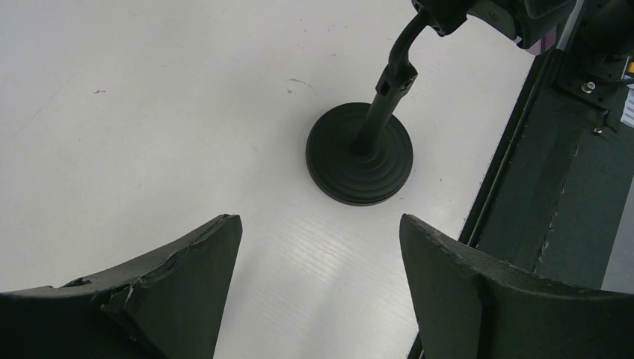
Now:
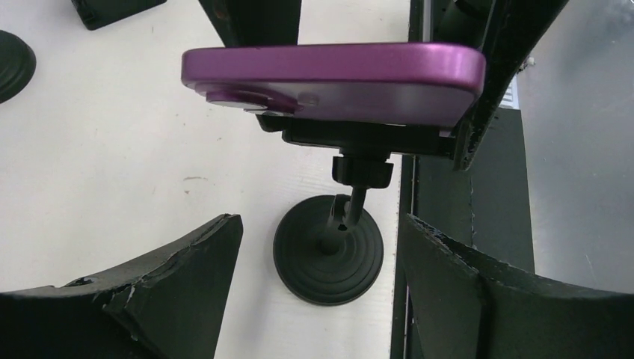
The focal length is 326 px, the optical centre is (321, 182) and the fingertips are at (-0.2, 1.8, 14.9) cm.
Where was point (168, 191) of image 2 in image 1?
[273, 84]
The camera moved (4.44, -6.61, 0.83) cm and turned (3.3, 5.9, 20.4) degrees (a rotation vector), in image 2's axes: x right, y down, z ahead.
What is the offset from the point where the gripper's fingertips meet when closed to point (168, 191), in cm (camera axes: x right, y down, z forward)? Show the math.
Same point in image 1: (273, 84)
Lens distortion: small
Corrected for the turn = (273, 84) rotated by (-3.3, -5.9, -20.4) degrees = (211, 130)
Shift in y = 130 - 191 = -61 px
Pixels from centre = 130 - 182 = -52 px
Depth = (focal length × move down - pixels from centre × move ahead) / shift = (326 × (-6.61) - (-52) × 0.83) / (-61) = (-2154.86 - (-43.16)) / (-61) = -2111.7 / (-61) = 34.6 cm
Right of the camera = (x - centre x) × depth / focal length = (168 - 321) × 34.6 / 326 = -16.2 cm
Down from the camera = (y - centre y) × depth / focal length = (191 - 182) × 34.6 / 326 = 1.0 cm
From the fingertips = (right, down, depth) - fingertips = (-16.2, 1.0, 34.6) - (-0.2, 1.8, 14.9) = (-16.0, -0.8, 19.7) cm
If I closed now, would that point be between the fingertips? no
